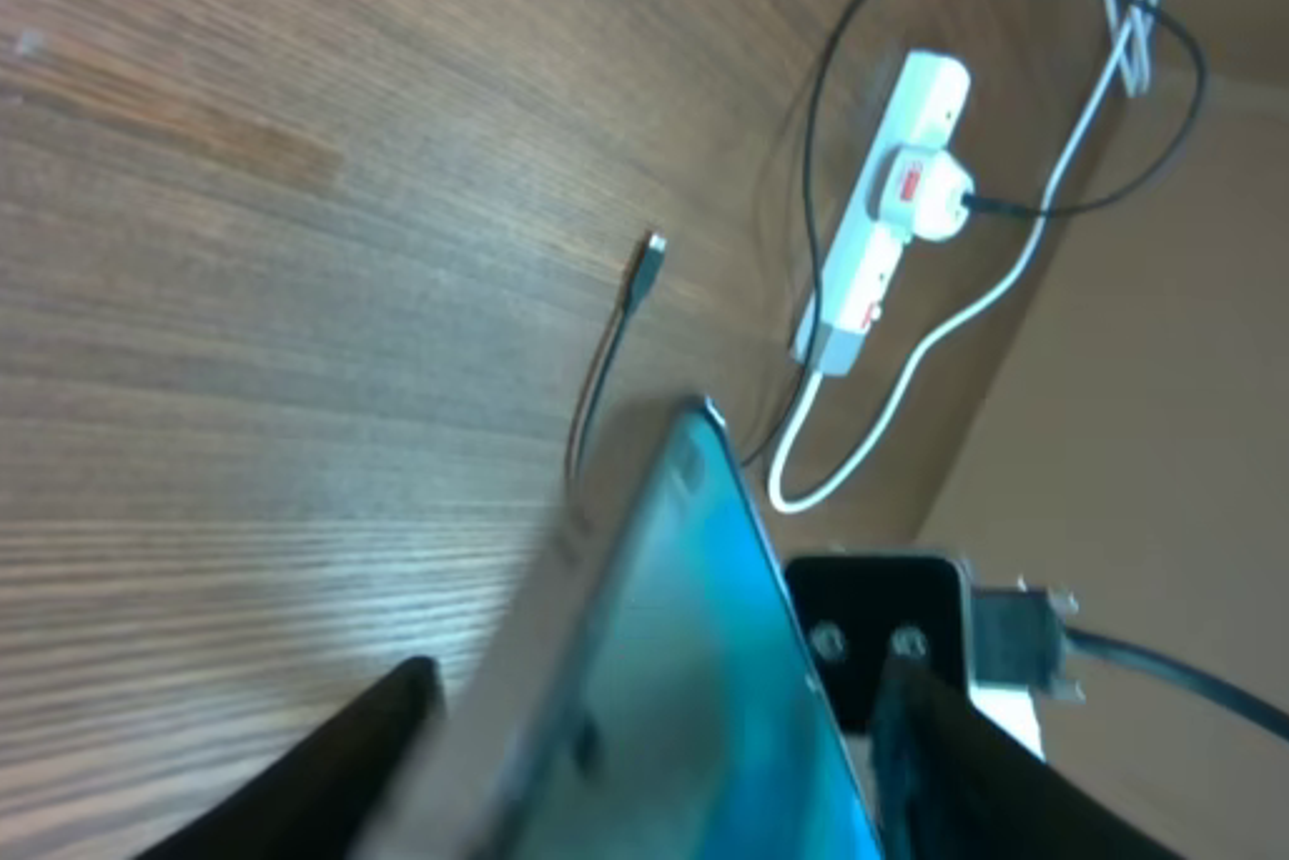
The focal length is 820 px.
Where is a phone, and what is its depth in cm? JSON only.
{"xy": [610, 713], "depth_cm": 5.5}
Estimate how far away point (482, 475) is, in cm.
37.8
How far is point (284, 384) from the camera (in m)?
0.289
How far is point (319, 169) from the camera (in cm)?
26.6
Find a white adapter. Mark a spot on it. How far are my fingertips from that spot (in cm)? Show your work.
Where the fingertips would meet: at (658, 698), depth ≈ 9.5 cm
White adapter: at (911, 186), depth ≈ 47.0 cm
Forward = object depth − fingertip depth = 47.0 − 9.5 = 37.5 cm
Right of the fingertips ≈ 14.3 cm
Down from the fingertips ≈ -16.3 cm
Distance = √(forward² + right² + down²) = √(37.5² + 14.3² + (-16.3)²) = 43.3 cm
